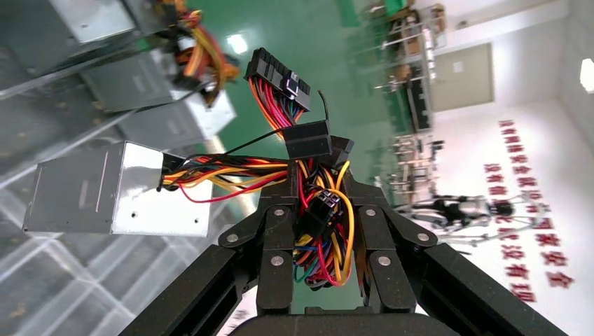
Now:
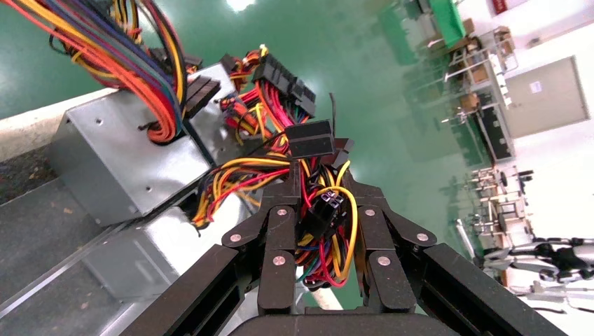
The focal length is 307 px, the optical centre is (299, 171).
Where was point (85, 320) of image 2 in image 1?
[31, 150]
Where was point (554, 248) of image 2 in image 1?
[446, 203]
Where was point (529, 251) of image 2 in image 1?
[428, 206]
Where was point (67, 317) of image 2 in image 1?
[16, 145]
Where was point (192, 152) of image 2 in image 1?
[125, 17]
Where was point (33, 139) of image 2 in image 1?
out of view
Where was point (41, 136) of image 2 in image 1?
out of view
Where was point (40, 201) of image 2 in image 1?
out of view
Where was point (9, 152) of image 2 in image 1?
out of view
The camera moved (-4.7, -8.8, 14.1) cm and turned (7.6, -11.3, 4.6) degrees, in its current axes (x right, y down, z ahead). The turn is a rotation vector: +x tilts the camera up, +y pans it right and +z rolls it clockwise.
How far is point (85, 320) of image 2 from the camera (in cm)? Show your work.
Same point in image 1: (31, 150)
Lens distortion: small
Without the rotation = (31, 150) rotated by (-7.6, 11.3, -4.6) degrees = (123, 208)
Parallax in y = 208 - 320 = -112 px
Pixels from centre = 208 - 171 = 37 px
Depth = (focal length * move down - pixels from centre * move ahead) / parallax = (307 * (-8.8) - 37 * 14.1) / (-112) = (-2701.6 - 521.7) / (-112) = -3223.3 / (-112) = 28.8 cm
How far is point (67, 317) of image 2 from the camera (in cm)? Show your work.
Same point in image 1: (16, 145)
Lens distortion: small
Without the rotation = (16, 145) rotated by (-7.6, 11.3, -4.6) degrees = (112, 204)
Parallax in y = 204 - 317 = -113 px
Pixels from centre = 204 - 171 = 33 px
Depth = (focal length * move down - pixels from centre * move ahead) / parallax = (307 * (-8.8) - 33 * 14.1) / (-113) = (-2701.6 - 465.3) / (-113) = -3166.9 / (-113) = 28.0 cm
